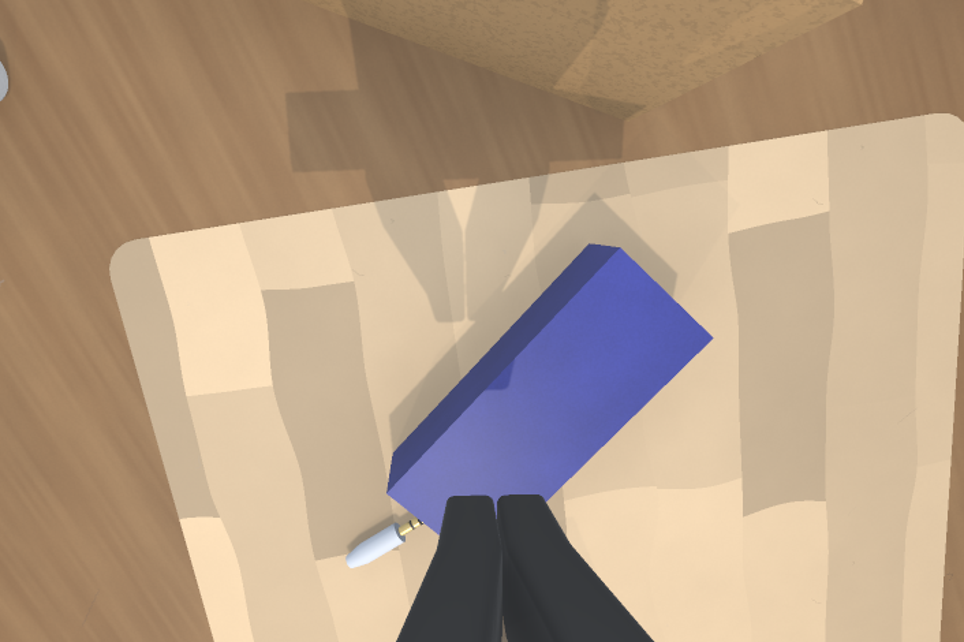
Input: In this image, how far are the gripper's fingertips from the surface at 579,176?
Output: approx. 120 mm
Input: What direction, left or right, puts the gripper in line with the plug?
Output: left
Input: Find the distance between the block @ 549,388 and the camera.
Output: approx. 154 mm
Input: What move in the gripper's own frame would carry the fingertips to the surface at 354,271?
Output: left: 42 mm, then up: 49 mm, then forward: 79 mm
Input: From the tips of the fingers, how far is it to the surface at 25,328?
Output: approx. 178 mm
